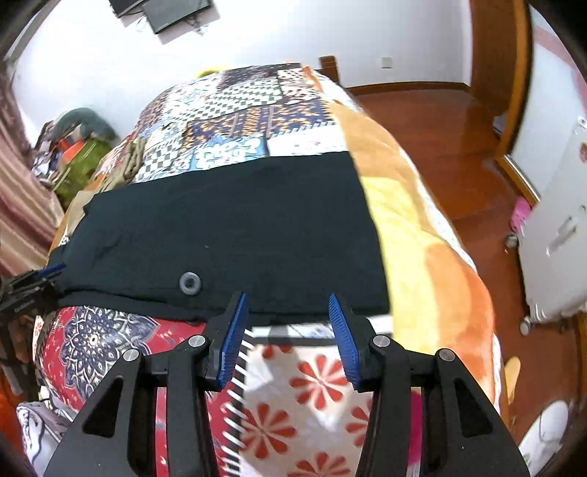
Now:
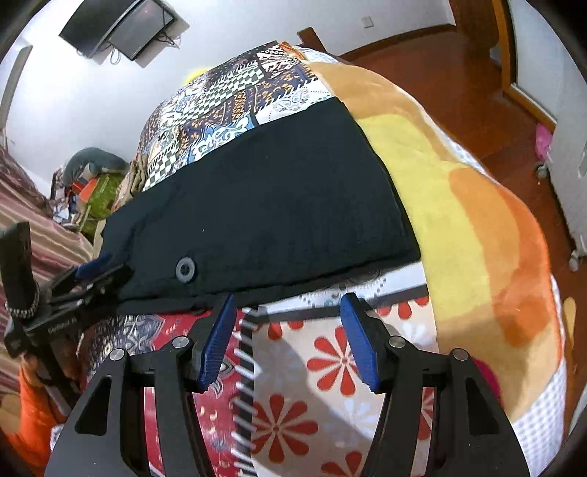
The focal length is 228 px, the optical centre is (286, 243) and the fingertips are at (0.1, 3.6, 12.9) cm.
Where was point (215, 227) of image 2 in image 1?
[221, 247]
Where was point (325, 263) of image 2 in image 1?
[315, 302]
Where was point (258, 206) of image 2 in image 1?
[264, 239]
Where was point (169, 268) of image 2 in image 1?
[171, 277]
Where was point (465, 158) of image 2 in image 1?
[443, 233]
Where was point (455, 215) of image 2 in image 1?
[423, 284]
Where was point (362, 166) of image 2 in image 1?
[358, 225]
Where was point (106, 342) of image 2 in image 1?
[92, 332]
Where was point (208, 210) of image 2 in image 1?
[214, 227]
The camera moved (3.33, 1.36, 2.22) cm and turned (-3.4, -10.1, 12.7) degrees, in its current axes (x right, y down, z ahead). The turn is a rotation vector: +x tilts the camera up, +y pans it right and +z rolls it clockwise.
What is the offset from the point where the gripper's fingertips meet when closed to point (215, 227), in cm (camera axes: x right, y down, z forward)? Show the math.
In image 1: (221, 247)
Lens distortion: small
Without the rotation = (221, 247) rotated by (3.4, 10.1, -12.7) degrees = (263, 243)
Disparity in x = 263 − 215 = 48 px
Pixels from centre = 263 − 286 = -23 px
Depth = (focal length × move right − pixels from centre × move ahead) / disparity = (228 × 3.33 − (-23) × 2.22) / 48 = (759.24 − (-51.06)) / 48 = 810.3 / 48 = 16.9 cm
Right of the camera ≈ -5.5 cm
Down from the camera ≈ -1.3 cm
Offset = (right, down, depth) − fingertips = (-5.5, -1.3, 16.9) − (0.1, 3.6, 12.9) = (-5.6, -4.9, 4.0) cm
Is that point where the fingertips would close? no
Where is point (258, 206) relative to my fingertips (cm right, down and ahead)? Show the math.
In image 1: (264, 239)
Lens distortion: small
Without the rotation = (264, 239) rotated by (3.4, 10.1, -12.7) degrees = (302, 226)
Disparity in x = 302 − 258 = 44 px
Pixels from centre = 302 − 286 = 16 px
Depth = (focal length × move right − pixels from centre × move ahead) / disparity = (228 × 3.33 − 16 × 2.22) / 44 = (759.24 − 35.52) / 44 = 723.72 / 44 = 16.4 cm
Right of the camera = (x − centre x) × depth / focal length = (258 − 286) × 16.4 / 228 = -2.0 cm
Down from the camera = (y − centre y) × depth / focal length = (206 − 243) × 16.4 / 228 = -2.7 cm
Offset = (right, down, depth) − fingertips = (-2.0, -2.7, 16.4) − (0.1, 3.6, 12.9) = (-2.1, -6.3, 3.5) cm
Is that point where the fingertips would close? no
